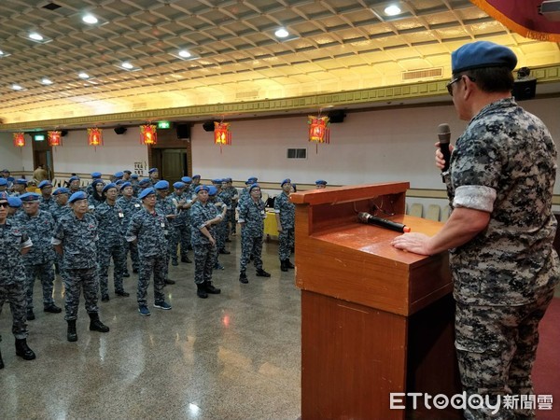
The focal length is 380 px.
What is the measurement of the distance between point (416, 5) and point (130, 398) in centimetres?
592

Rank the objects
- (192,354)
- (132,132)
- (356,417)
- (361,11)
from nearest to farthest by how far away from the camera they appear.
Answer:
(356,417) < (192,354) < (361,11) < (132,132)

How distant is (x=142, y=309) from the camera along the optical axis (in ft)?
15.6

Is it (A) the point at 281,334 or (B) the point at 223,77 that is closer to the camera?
(A) the point at 281,334

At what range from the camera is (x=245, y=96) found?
434 inches

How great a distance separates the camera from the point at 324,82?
9.74 m

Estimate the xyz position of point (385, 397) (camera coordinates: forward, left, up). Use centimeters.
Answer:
(132, -37, -65)

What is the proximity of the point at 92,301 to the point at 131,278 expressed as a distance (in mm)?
2230

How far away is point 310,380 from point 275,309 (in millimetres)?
3448

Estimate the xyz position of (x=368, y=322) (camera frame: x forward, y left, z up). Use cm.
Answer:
(135, -31, -40)

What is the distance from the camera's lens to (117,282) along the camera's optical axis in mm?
5516

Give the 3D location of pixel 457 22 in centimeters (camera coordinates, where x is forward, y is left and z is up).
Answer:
(589, -276, 290)

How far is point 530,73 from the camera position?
20.4 feet

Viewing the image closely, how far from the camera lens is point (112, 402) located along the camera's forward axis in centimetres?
289

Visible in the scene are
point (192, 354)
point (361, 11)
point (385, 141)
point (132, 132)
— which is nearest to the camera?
point (192, 354)

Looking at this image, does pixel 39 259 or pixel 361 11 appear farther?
pixel 361 11

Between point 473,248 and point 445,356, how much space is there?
2.55ft

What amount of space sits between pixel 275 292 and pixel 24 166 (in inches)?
798

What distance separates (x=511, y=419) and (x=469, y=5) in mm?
5742

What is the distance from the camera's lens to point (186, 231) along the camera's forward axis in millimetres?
7719

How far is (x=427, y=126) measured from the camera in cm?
887

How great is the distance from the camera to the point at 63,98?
13844mm

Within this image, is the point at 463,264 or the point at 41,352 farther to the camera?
the point at 41,352
